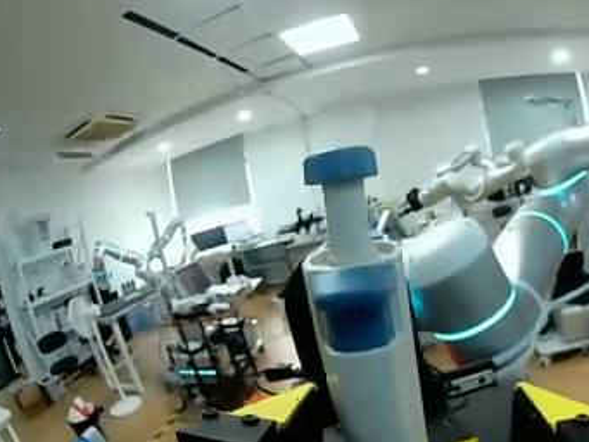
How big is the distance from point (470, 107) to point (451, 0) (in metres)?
2.665

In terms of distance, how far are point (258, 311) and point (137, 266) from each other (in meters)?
2.096

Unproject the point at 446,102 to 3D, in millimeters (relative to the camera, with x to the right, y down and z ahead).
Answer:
(2095, -1769, 4805)

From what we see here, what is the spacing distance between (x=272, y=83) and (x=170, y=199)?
3.536 metres

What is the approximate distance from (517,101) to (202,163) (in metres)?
5.134

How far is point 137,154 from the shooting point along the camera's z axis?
5.309m

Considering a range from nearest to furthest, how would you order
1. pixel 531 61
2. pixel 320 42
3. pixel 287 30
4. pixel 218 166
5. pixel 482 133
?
pixel 287 30
pixel 320 42
pixel 531 61
pixel 482 133
pixel 218 166

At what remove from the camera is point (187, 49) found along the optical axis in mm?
2690

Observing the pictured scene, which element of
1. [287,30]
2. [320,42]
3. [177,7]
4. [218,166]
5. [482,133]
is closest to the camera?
[177,7]

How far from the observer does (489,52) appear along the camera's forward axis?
11.366 ft

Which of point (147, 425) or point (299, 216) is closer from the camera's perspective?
point (147, 425)

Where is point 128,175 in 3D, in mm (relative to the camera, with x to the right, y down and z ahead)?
(-2862, -789, 5739)

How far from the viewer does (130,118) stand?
3.841 meters

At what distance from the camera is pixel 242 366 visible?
2.776 meters

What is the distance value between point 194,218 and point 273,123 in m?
2.154

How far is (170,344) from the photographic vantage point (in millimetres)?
3404

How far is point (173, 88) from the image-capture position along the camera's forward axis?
344.6cm

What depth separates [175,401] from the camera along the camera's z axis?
2.568 metres

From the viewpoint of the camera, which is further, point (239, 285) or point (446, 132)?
point (446, 132)

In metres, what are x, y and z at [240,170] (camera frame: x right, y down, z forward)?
(-0.903, -0.823, 5.960)

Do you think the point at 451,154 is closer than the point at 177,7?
No

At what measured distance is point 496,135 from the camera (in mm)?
4612

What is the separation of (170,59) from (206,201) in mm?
3640
